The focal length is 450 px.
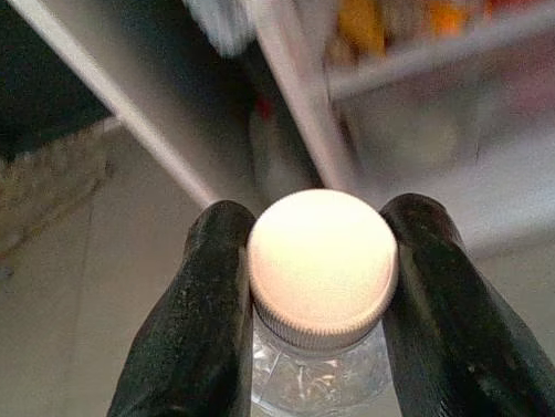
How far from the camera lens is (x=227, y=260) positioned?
0.075m

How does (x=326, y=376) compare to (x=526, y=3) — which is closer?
(x=326, y=376)

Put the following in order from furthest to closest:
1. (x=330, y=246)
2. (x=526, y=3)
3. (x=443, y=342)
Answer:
(x=526, y=3) → (x=330, y=246) → (x=443, y=342)

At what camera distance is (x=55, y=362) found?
0.934 metres

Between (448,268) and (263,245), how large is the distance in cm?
3.2

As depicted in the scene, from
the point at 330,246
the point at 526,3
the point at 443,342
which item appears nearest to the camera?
the point at 443,342

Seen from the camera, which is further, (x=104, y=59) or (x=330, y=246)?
(x=104, y=59)

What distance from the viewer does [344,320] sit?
7.5 cm

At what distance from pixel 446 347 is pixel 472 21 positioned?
566mm

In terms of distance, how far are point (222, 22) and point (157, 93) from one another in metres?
0.168

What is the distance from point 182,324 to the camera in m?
0.062

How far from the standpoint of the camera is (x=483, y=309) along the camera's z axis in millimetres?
63

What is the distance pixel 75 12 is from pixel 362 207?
1.245 ft

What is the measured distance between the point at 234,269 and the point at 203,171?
478 millimetres

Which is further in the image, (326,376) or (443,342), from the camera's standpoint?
(326,376)

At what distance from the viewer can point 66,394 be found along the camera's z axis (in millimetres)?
888

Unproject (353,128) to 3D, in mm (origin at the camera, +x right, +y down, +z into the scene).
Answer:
(109, -115, 650)

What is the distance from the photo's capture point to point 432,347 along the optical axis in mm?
63

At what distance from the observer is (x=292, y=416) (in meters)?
0.114

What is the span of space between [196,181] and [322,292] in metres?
0.465

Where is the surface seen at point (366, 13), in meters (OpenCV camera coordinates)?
(0.108, -0.236, 0.541)

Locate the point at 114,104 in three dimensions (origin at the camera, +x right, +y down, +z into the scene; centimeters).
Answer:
(-15.1, -9.7, 41.9)

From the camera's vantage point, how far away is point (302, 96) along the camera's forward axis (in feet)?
1.376
